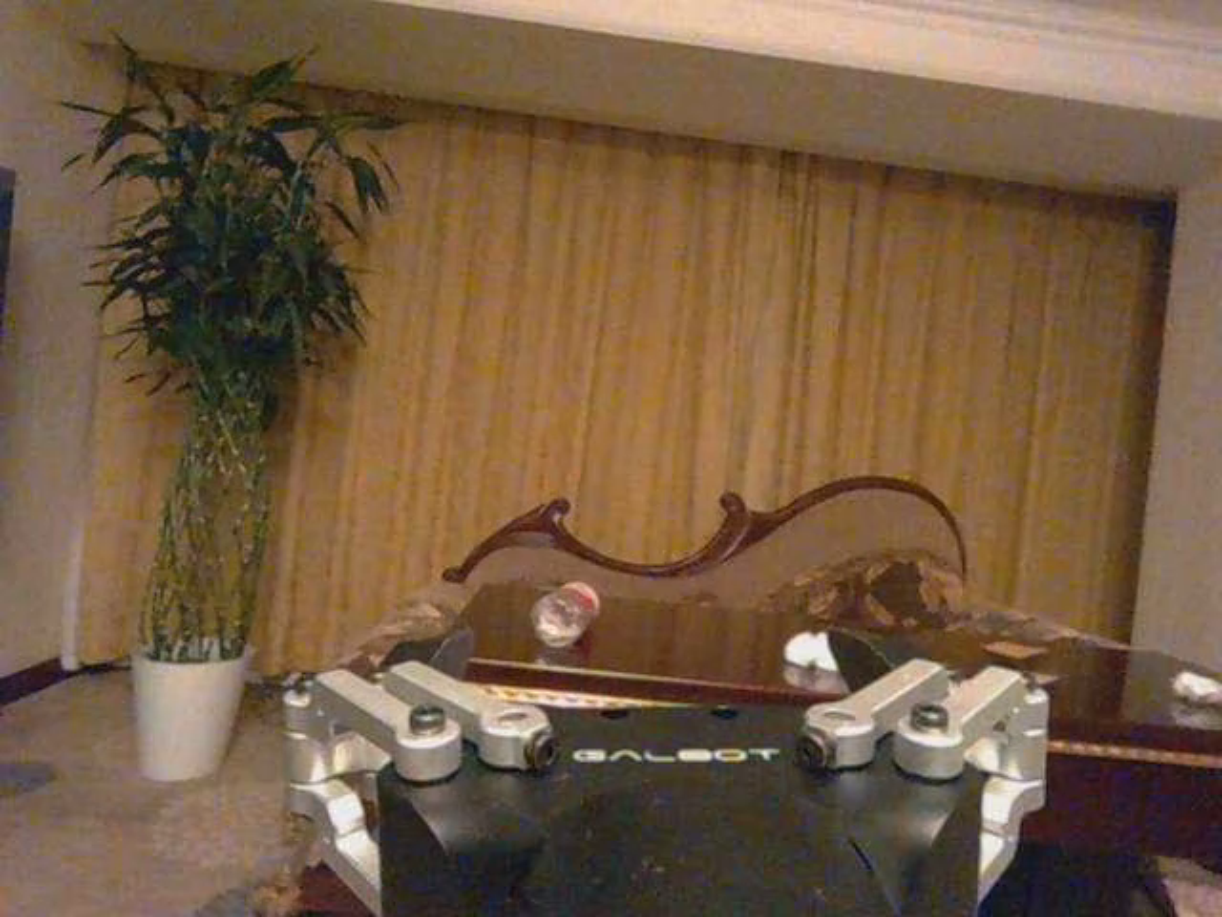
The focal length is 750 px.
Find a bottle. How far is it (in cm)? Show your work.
Location: (562, 614)
Endpoints: (536, 638), (595, 592)
Apparent span = √((595 − 536)² + (638 − 592)²) = 75 px
Physical span ≈ 9.4 cm
Distance from the camera = focal length × physical span / apparent span = 750 × 9.4 / 75 = 94.0 cm
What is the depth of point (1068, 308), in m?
3.063
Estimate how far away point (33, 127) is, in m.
2.384
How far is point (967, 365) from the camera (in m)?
3.035
